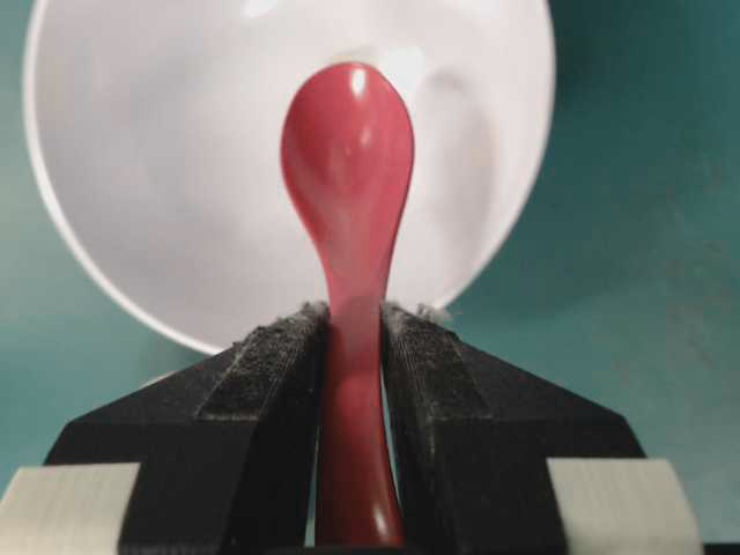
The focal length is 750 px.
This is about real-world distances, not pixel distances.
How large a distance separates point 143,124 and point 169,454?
0.183 m

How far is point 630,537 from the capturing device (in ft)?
0.233

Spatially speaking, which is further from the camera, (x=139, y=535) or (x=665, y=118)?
(x=665, y=118)

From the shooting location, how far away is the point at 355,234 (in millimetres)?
171

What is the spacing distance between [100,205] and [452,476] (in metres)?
0.177

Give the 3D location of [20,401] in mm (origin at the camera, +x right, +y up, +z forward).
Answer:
(-148, -49, 322)

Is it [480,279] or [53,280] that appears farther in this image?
[53,280]

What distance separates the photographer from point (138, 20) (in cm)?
23.7

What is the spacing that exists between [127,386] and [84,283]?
0.045m

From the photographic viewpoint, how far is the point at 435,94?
235 millimetres

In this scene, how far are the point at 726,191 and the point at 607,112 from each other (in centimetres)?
4.4

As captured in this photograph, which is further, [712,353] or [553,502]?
[712,353]

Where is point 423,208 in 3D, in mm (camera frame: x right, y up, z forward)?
(18, 25, 235)

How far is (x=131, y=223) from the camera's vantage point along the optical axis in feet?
0.747

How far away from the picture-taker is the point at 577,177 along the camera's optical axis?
24.2 centimetres

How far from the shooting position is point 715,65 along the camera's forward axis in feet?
0.740

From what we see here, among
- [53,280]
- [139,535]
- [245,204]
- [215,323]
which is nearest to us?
[139,535]

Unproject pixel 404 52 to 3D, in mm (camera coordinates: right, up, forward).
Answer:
(12, 75, 240)

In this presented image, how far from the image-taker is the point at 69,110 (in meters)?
0.225

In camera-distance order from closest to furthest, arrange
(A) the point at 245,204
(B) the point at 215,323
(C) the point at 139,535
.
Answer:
(C) the point at 139,535, (B) the point at 215,323, (A) the point at 245,204

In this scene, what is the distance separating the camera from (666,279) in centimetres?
24.1

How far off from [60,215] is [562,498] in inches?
7.22

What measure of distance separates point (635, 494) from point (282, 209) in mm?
191
